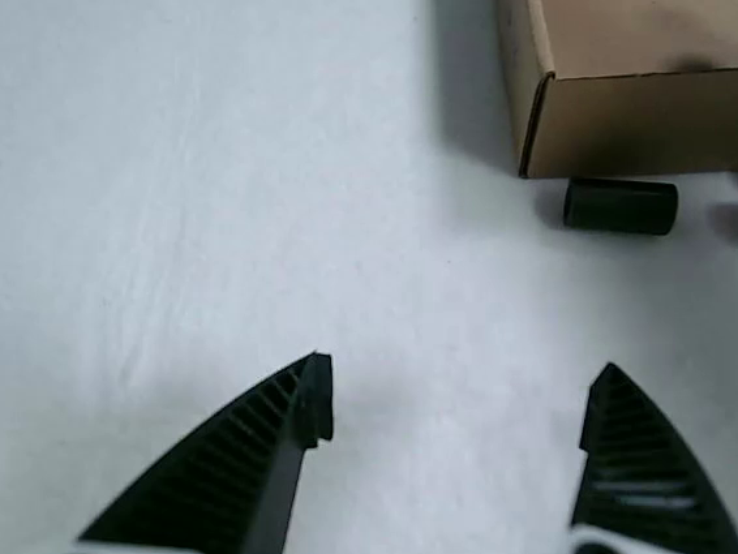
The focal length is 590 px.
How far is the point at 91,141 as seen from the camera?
0.862 feet

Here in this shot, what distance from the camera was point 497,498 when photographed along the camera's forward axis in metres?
0.176

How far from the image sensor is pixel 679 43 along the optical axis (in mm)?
275

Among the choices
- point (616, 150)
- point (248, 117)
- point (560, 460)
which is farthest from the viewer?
point (248, 117)

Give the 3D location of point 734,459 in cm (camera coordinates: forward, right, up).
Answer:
(17.7, 10.9, -5.4)

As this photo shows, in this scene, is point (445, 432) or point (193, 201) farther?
point (193, 201)

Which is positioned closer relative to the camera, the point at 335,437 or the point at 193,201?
the point at 335,437

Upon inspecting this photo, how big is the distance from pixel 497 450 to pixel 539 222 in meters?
0.089

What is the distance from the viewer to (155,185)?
9.72 inches

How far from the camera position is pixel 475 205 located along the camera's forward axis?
230mm

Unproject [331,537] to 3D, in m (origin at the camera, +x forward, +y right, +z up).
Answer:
(0.173, -0.011, -0.077)

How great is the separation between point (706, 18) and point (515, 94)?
121 millimetres

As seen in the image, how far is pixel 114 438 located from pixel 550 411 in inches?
5.59

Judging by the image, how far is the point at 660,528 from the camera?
8.0cm

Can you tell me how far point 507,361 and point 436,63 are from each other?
148 millimetres

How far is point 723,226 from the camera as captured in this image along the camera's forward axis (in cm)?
21.7

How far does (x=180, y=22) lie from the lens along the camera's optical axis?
0.302m
